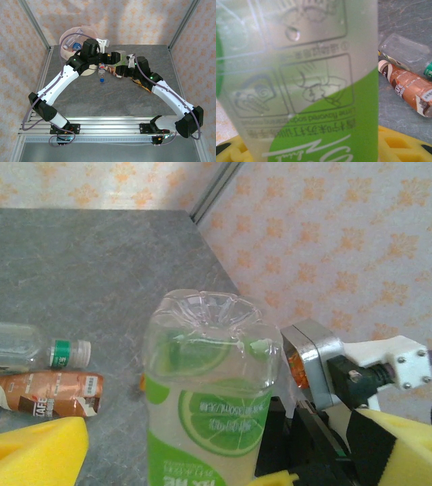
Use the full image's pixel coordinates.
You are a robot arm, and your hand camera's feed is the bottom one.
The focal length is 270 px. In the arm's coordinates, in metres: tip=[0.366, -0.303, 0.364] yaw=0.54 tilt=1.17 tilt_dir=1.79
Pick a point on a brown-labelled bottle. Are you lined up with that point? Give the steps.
Brown-labelled bottle: at (47, 395)
Going straight down, the gripper lands at: (56, 485)
Gap right in the picture ≈ -0.046 m
Gap up in the picture ≈ 0.089 m
Picture right, in the arm's axes = (cos(yaw), sin(yaw)) = (cos(0.54), sin(0.54)) = (0.858, 0.514)
Picture up, in the arm's axes = (-sin(yaw), cos(yaw)) = (-0.514, 0.858)
Move = gap right · picture right + gap up · picture up = -0.046 · (0.858, 0.514) + 0.089 · (-0.514, 0.858) = (-0.085, 0.053) m
Goal = tip + move = (0.366, -0.303) + (-0.085, 0.053) = (0.281, -0.250) m
Distance to move = √((-0.085)² + 0.053²) = 0.100 m
Lined up (within 0.02 m)? 0.100 ≥ 0.02, so no
